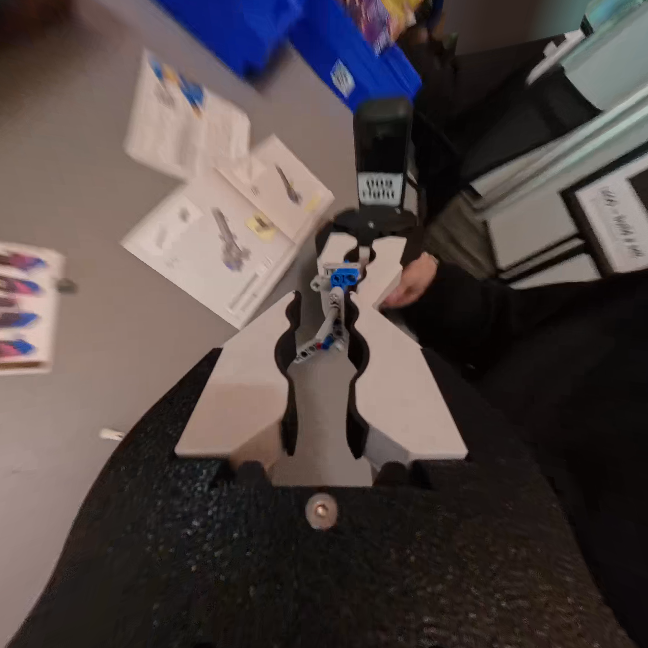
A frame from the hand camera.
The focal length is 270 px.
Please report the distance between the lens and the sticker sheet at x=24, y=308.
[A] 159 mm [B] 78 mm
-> [A]
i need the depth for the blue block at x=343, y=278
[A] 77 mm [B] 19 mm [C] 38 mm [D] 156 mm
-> [D]
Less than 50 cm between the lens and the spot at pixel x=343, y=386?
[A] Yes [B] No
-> [A]
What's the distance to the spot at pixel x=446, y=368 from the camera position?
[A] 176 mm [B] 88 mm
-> [B]
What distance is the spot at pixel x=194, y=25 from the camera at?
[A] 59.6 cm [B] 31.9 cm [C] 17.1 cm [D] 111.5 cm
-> [B]
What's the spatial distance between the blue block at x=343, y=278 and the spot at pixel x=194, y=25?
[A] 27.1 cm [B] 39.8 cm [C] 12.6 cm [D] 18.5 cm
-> [B]
